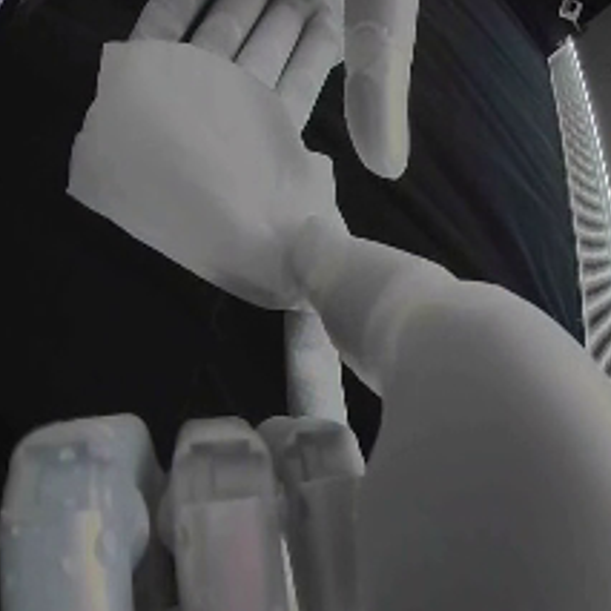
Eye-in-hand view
The depth of the spot at pixel x=331, y=130 is 0.907 m.
The z-distance from the camera to the spot at pixel x=104, y=391 is 0.512 m.
The spot at pixel x=454, y=156 is at a depth of 1.163 m.
In camera coordinates, the spot at pixel x=242, y=342 has a depth of 0.642 m.
The camera sees the spot at pixel x=600, y=242 at a depth of 1.397 m.
